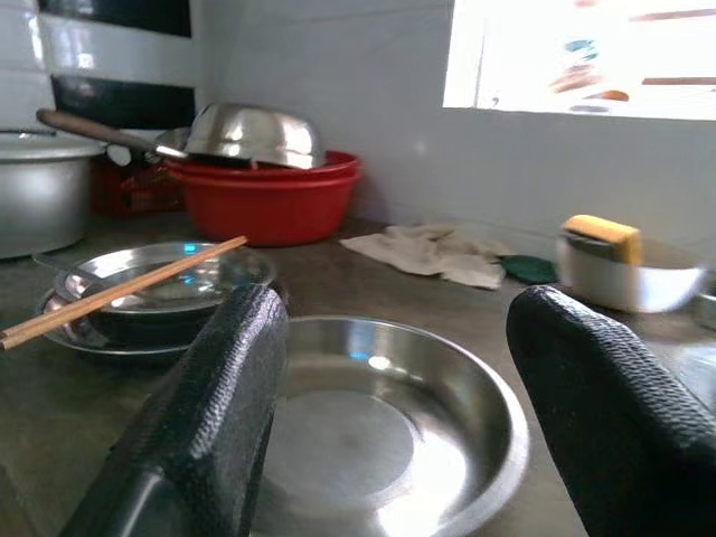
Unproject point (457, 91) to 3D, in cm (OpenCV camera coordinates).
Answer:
(14.7, -25.9, 68.3)

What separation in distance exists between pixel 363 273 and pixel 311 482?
321 millimetres

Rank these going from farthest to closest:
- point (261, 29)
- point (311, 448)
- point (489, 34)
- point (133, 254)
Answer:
point (261, 29) > point (489, 34) > point (133, 254) > point (311, 448)

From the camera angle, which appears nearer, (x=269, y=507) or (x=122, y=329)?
(x=269, y=507)

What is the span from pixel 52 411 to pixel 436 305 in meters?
0.323

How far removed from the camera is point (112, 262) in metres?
0.383

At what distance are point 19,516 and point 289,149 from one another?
1.582 ft

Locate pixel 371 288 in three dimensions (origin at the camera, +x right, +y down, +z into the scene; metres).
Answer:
(0.013, 0.027, 0.491)

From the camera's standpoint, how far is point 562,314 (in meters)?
0.082

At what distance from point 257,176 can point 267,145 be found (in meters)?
0.065

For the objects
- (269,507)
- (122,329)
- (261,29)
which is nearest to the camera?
(269,507)

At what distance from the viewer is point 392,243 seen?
639mm

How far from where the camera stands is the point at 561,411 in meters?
0.080

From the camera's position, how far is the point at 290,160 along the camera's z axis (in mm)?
595

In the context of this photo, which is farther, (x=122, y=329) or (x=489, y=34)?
(x=489, y=34)

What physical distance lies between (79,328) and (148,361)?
4.8cm

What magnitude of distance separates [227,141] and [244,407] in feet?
1.878

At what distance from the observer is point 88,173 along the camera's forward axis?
562mm

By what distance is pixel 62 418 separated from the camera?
262 millimetres

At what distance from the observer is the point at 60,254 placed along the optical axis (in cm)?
53.7

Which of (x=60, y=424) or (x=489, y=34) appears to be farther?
(x=489, y=34)

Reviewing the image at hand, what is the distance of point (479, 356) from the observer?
1.151 ft

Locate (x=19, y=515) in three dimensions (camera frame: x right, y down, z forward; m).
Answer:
(-0.152, 0.112, 0.203)
